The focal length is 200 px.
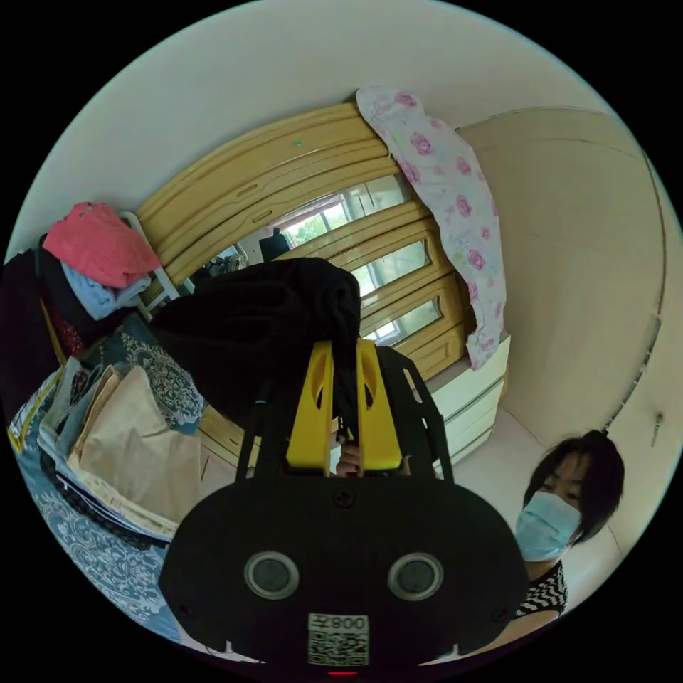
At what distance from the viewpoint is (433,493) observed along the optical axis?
4.6 cm

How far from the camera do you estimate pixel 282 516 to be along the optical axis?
4.1cm

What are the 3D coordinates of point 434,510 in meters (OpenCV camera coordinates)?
(0.025, 0.046, 0.042)

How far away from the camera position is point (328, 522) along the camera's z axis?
41 mm

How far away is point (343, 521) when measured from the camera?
0.134 feet

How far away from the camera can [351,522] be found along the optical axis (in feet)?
0.13

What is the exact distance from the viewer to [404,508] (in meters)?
0.04

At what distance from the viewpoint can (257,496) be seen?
45mm

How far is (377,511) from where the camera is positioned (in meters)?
0.04

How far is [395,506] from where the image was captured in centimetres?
4.4
